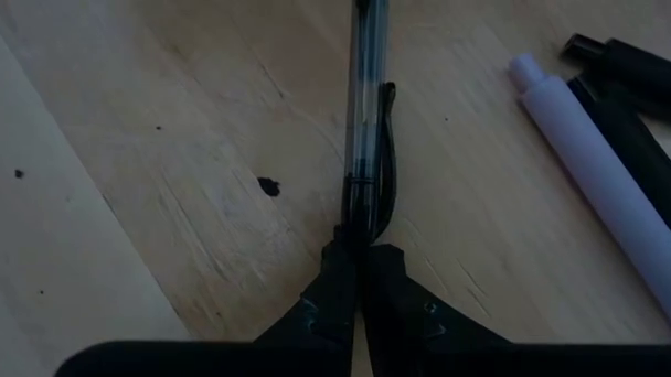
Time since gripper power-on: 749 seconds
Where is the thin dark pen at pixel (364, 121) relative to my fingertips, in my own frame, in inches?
0.0 inches to the right, 1.6 inches up and 0.0 inches forward
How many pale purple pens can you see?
One
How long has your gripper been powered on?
My gripper has been powered on for 749 seconds.
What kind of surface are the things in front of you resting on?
A light wooden surface
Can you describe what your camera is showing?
My two black gripper fingers are at a pen with a clear barrel and a black clip over a worn wooden surface, with a pale purple pen and black pens off to the right.
